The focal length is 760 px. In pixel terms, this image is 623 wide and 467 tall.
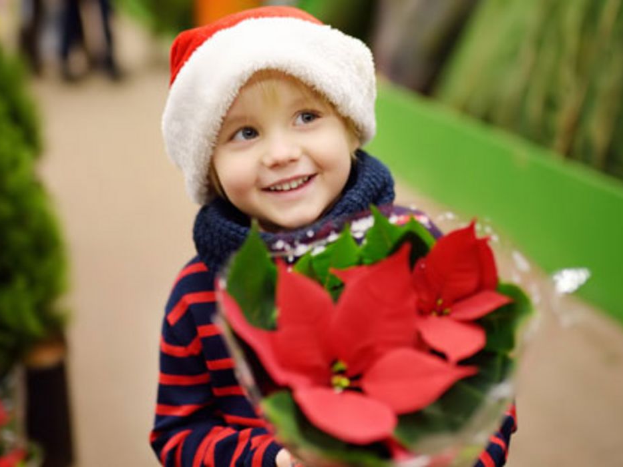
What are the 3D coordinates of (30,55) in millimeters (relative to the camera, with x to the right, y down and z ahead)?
(-2334, -1483, 6284)

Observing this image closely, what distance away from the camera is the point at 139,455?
194 centimetres

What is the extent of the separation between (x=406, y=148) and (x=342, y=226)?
288cm

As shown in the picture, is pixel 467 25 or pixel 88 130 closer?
pixel 467 25

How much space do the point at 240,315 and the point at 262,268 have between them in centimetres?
5

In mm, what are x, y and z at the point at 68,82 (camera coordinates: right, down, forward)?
(-1933, -1203, 6023)

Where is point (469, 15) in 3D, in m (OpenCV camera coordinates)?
(0.71, -0.98, 3.44)

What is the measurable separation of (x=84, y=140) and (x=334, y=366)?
168 inches

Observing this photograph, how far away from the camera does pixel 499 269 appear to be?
61cm

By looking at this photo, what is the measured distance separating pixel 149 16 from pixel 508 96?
4.33 m

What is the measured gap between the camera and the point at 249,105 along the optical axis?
74cm

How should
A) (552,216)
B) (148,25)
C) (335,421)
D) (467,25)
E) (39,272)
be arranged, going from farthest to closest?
(148,25) > (467,25) > (552,216) > (39,272) > (335,421)

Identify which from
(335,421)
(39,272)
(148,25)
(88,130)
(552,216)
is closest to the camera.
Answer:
(335,421)

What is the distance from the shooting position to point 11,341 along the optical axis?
1.82 metres

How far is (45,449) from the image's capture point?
1.91 metres

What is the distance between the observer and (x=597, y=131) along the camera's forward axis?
7.98 ft

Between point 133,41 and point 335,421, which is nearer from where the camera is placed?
point 335,421

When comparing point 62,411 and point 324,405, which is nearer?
point 324,405

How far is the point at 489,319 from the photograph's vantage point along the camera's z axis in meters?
0.57

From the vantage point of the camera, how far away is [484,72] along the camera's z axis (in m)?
3.09

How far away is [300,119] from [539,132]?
7.23ft

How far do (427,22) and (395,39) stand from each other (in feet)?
0.67

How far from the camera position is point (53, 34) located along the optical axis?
7.31 m
